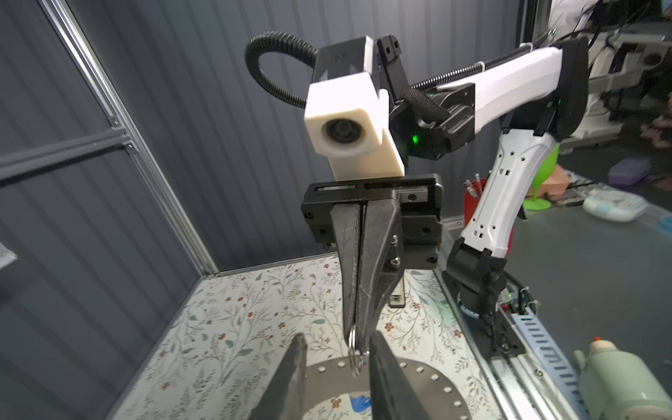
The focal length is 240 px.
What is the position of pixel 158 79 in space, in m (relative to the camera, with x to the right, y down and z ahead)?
(-0.441, -0.303, 0.583)

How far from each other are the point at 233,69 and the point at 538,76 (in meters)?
0.595

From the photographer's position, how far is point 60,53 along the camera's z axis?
517 millimetres

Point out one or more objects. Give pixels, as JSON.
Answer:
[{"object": "split ring", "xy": [354, 351]}]

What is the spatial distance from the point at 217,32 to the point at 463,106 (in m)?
0.575

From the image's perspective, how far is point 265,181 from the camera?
0.700 meters

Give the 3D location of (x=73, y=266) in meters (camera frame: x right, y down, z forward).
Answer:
(-0.534, 0.107, 0.478)

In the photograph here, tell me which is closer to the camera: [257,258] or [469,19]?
[469,19]

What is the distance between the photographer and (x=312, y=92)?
0.113 m

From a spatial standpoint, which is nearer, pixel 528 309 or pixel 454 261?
pixel 454 261

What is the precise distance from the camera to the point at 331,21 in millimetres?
526

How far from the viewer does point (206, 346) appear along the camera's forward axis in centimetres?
55.5

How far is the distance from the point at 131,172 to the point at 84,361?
16.34 inches

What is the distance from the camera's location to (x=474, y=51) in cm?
55.1

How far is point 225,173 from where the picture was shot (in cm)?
69.2

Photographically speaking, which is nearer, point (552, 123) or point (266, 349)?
point (552, 123)

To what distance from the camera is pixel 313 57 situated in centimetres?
12.7

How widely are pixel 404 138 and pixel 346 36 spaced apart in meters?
0.422
